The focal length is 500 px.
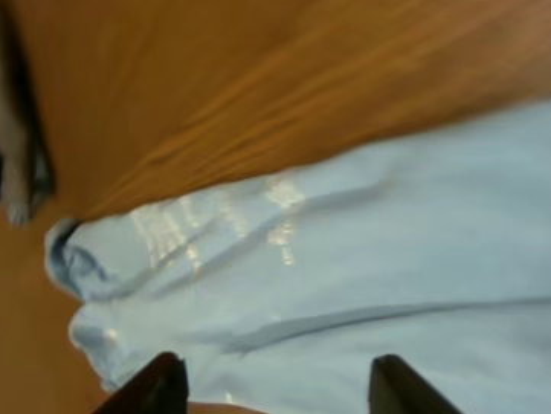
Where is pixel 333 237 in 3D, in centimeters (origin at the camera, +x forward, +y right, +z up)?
(29.8, 3.5, -1.8)

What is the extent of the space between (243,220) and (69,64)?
303 millimetres

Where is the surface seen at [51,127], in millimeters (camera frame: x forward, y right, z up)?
(612, -278, 99)

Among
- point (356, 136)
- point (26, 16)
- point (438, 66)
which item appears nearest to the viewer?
point (438, 66)

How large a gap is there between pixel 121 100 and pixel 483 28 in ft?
1.119

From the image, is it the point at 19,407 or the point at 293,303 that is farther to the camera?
the point at 19,407

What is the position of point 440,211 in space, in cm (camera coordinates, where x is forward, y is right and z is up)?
(24.0, 8.0, -0.2)

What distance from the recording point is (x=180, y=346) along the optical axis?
483 millimetres

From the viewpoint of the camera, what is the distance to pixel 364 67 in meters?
0.251

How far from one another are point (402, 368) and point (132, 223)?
442 millimetres

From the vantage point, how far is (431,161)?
0.237 m

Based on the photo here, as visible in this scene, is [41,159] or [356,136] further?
[41,159]

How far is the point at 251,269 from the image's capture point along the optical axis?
367mm

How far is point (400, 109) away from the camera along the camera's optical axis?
24.2 centimetres

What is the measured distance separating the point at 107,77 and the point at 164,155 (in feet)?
0.357

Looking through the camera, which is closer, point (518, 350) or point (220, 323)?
point (518, 350)

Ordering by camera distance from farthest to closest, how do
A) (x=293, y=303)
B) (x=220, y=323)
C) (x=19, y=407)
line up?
1. (x=19, y=407)
2. (x=220, y=323)
3. (x=293, y=303)

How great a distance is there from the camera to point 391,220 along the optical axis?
263mm

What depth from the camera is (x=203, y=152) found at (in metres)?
0.377

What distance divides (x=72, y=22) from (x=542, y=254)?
1.549 feet

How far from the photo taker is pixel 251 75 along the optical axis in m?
0.316

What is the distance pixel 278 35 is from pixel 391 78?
82mm

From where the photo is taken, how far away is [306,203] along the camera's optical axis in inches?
12.14
